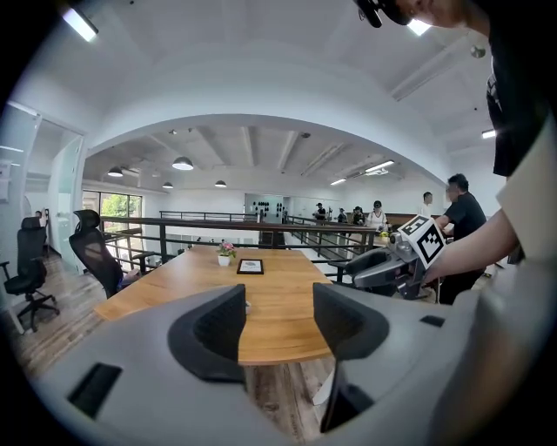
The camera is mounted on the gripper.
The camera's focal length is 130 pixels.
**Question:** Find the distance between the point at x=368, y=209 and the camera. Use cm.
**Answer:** The camera is 505.8 cm from the point at x=368, y=209.

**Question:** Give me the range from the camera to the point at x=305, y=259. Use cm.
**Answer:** It's roughly 102.9 cm from the lens.

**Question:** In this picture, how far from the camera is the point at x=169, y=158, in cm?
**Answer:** 437.6 cm, roughly.

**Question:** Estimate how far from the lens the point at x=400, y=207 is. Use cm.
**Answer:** I'd estimate 399.9 cm.

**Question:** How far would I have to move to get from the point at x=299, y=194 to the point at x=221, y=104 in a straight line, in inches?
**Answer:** 218.9 in or so.

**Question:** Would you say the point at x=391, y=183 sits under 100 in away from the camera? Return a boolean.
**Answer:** False

